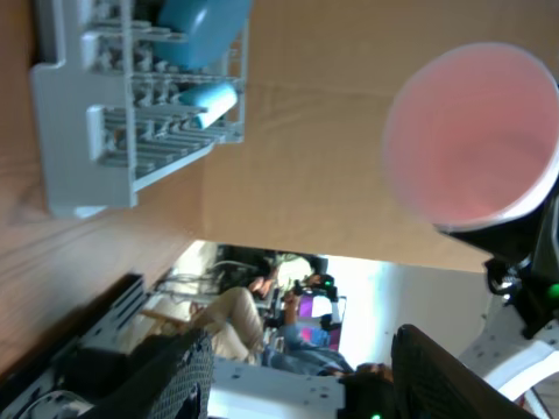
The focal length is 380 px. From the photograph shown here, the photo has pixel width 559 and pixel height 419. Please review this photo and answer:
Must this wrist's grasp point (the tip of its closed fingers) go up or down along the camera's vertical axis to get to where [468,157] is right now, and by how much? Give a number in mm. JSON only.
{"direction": "up", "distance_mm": 61}

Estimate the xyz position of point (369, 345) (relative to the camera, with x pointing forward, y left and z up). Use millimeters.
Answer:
(3876, -942, -1411)

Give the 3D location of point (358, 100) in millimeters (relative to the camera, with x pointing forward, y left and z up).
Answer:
(852, -180, 248)

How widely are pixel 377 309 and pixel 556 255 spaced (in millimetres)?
3749

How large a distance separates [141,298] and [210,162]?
0.396 meters

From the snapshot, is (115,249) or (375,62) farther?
(375,62)

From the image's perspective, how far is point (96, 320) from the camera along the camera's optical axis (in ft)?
1.749

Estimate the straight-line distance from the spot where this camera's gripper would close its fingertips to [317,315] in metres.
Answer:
3.040

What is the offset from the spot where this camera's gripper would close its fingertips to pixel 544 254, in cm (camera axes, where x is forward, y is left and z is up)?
(13.3, -16.3, 0.5)

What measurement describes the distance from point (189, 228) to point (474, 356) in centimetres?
68.8

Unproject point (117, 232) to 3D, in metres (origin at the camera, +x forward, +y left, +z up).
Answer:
(0.600, 0.250, -0.035)

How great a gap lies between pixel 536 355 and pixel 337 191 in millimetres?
635

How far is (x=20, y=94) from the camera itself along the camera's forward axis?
15.31 inches

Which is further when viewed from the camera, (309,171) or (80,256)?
(309,171)

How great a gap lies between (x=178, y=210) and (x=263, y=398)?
503 mm

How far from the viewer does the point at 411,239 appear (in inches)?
36.55

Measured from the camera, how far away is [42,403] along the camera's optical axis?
441mm

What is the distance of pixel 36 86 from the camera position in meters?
0.401

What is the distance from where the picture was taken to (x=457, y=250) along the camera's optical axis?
91.9 centimetres

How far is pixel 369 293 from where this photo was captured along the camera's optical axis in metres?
3.721

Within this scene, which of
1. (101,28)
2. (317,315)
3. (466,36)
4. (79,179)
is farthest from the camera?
(317,315)

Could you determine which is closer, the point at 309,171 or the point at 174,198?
the point at 174,198

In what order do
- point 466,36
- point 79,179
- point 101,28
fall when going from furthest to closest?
point 466,36
point 79,179
point 101,28

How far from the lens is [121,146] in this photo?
0.425 meters

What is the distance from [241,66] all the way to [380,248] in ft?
1.787

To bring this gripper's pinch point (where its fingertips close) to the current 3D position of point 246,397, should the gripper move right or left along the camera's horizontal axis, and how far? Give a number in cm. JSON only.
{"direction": "left", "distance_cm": 4.2}

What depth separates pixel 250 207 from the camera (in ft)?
3.187
